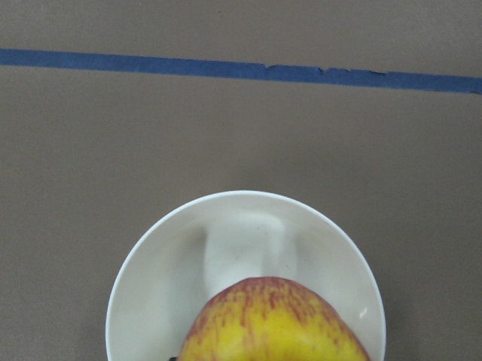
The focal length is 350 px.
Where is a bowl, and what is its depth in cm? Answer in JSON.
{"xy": [223, 238], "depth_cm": 18.2}
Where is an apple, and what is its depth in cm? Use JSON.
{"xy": [265, 319], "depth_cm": 13.3}
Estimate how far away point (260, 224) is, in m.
0.180
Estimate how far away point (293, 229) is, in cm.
17.6
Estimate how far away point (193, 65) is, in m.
0.199
